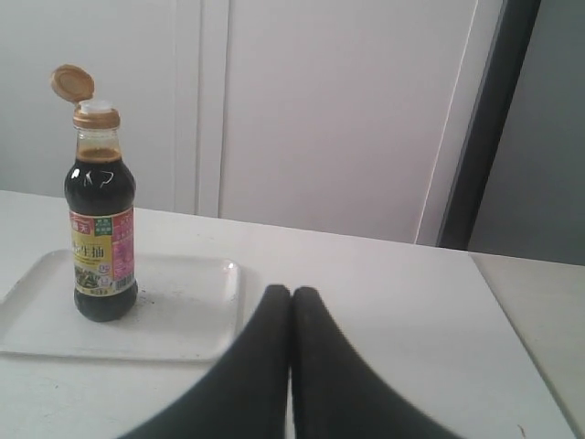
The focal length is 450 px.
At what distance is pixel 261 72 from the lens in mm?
1112

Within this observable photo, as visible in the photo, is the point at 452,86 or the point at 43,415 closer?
the point at 43,415

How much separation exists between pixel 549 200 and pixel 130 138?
104.0 cm

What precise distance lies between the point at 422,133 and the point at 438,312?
64.6cm

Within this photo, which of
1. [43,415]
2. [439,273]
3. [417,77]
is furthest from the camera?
[417,77]

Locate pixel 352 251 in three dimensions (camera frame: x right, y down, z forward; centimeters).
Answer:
(9.6, 8.0, 70.8)

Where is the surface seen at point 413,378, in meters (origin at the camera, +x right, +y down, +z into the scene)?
(0.127, 0.185, 0.472)

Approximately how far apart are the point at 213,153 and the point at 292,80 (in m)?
0.28

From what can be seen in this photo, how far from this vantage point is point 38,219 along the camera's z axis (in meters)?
0.71

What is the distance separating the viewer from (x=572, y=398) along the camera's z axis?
1.553 feet

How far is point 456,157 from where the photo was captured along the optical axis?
3.767 ft

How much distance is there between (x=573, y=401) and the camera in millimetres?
468

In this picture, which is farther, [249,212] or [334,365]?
[249,212]

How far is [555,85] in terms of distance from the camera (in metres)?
0.96

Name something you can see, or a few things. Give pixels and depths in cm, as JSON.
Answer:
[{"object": "tray", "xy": [192, 315], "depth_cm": 52.4}, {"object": "bottle", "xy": [101, 240], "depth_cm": 45.7}]

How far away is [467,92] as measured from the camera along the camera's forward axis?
1.08 metres

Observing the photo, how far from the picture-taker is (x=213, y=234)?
71.4 cm

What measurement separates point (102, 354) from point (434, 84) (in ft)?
3.05
